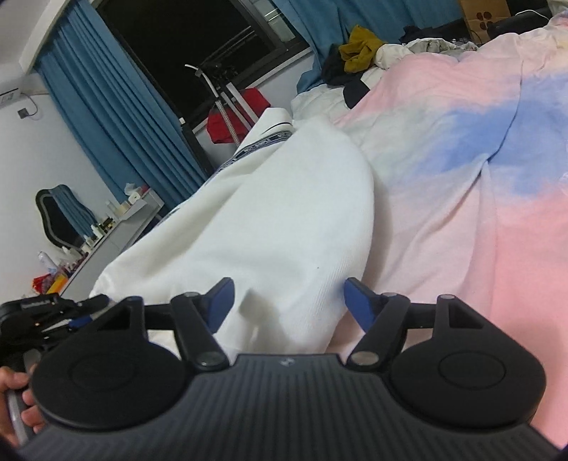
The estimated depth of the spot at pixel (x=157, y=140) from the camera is 171 cm.
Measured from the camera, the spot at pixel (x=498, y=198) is 20 cm away.
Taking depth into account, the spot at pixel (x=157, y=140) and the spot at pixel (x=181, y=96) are 38 cm apart.
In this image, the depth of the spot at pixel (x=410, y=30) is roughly 95 cm.
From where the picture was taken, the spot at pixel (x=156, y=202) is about 178 cm away.
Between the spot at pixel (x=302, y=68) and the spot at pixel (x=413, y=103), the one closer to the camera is the spot at pixel (x=413, y=103).
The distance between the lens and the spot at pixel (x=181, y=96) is 169 cm.
